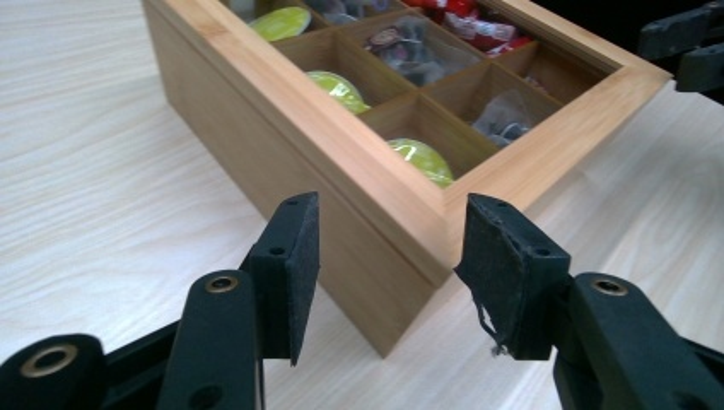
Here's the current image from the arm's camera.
how far between the surface at (719, 209) and the wooden tea box at (402, 183)
Measure in mm. Use a full sentence. Measured point to point, the surface at (719, 209) and the wooden tea box at (402, 183) are 318 millimeters apart.
Check whether the distance from the camera to the wooden tea box at (402, 183) exceeds 200 millimeters. No
Farther one, the surface at (671, 318) or the surface at (145, 28)? Use a full sentence. Of the surface at (671, 318) and the surface at (145, 28), the one with the larger depth is the surface at (145, 28).
Find the distance between the surface at (451, 210) and the camera. Measure in mm. Use a full sentence. The picture puts the surface at (451, 210) at a depth of 125 millimeters.
